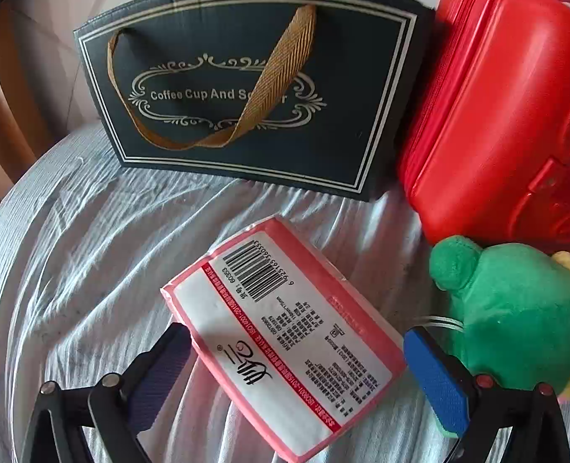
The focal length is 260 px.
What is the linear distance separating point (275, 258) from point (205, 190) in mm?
127

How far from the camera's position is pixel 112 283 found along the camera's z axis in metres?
0.172

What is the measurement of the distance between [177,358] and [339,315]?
76 mm

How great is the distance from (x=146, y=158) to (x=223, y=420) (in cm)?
24.5

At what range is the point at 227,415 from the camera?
0.125m

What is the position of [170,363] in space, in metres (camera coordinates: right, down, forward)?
(-0.046, 0.051, 0.085)

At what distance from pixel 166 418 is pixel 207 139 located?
0.199 m

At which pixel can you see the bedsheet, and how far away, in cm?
(86, 241), 19.6 cm

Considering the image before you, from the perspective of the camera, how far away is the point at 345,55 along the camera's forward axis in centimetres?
12.5

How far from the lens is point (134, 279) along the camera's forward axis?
0.568ft

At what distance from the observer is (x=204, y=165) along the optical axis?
0.756 feet

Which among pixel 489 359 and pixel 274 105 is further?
pixel 274 105

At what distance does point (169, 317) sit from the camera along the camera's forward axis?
0.160m

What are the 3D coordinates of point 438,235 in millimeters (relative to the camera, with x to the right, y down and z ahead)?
(109, 1, 161)

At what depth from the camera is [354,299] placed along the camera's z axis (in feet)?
0.401

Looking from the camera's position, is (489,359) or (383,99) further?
(383,99)

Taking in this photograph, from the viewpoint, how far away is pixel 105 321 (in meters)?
0.154

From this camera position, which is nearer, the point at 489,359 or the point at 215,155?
the point at 489,359
